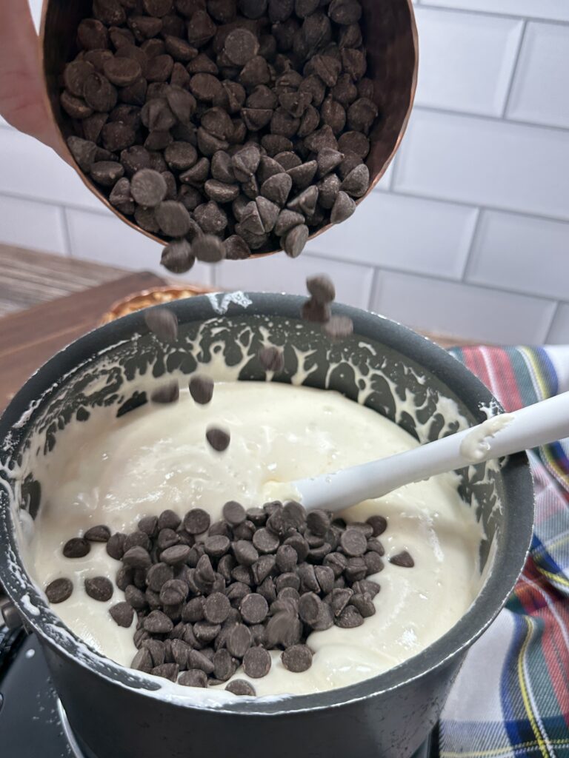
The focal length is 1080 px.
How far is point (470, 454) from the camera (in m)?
0.377
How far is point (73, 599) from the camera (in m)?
0.386
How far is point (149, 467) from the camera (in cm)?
43.4
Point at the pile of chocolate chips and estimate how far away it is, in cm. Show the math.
Pixel: (234, 586)
Opposite edges: (52, 601), (410, 565)
Span in pixels = √((410 − 52)² + (601 − 565)²) = 360 px
Real span ≈ 13.0 cm
Depth = focal length × real span ÷ span in pixels = 1080 × 13.0 ÷ 360 = 39.0 cm
